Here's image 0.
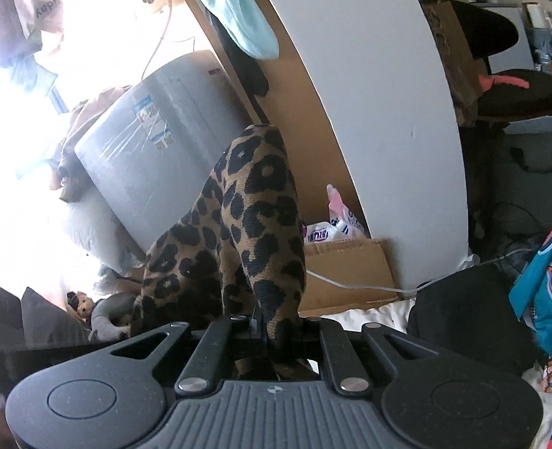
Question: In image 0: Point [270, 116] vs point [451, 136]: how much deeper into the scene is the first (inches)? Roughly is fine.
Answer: 14 in

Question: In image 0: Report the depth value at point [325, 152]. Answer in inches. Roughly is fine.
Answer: 32 in

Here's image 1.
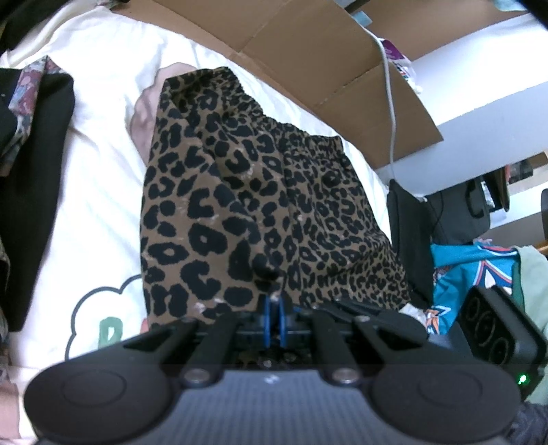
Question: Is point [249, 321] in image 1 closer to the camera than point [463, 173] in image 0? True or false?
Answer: true

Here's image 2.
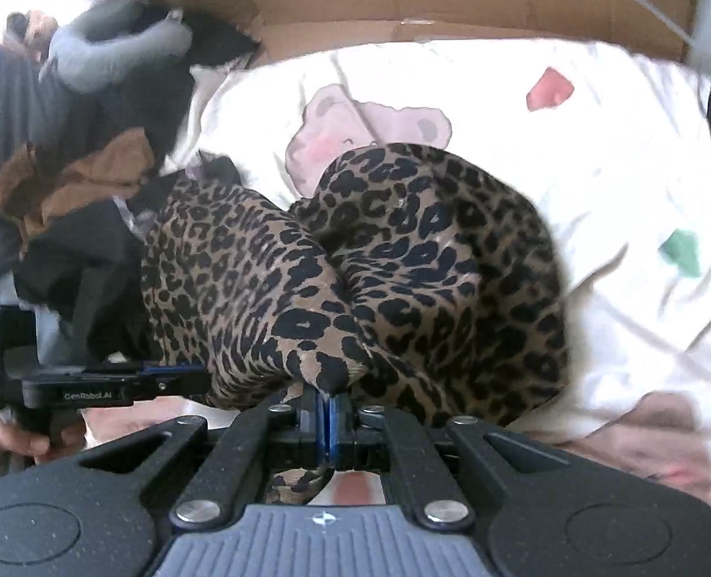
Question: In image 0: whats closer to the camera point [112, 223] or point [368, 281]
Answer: point [368, 281]

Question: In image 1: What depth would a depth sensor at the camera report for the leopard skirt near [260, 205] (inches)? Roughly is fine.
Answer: 11 in

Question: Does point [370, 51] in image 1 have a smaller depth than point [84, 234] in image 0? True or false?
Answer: true

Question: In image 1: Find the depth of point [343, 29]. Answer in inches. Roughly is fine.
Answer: 14 in

